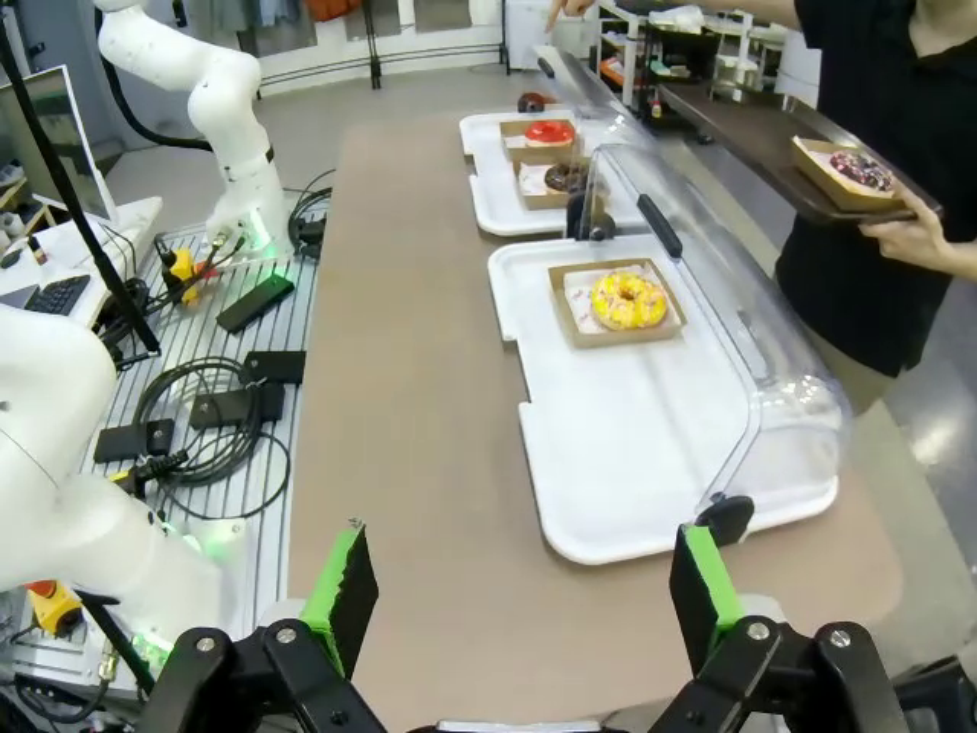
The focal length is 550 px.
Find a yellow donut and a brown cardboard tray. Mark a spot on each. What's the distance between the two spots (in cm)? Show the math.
Yellow donut: at (626, 301), depth ≈ 65.1 cm
Brown cardboard tray: at (663, 332), depth ≈ 63.1 cm
Offset in the image plane ≈ 5.5 cm
Depth offset = 65.1 − 63.1 = 2.0 cm
Distance = √(offset in the image plane² + depth offset²) = √(5.5² + 2.0²) = 5.9 cm
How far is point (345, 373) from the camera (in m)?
0.64
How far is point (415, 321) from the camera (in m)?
0.69
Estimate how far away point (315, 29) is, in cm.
352.0
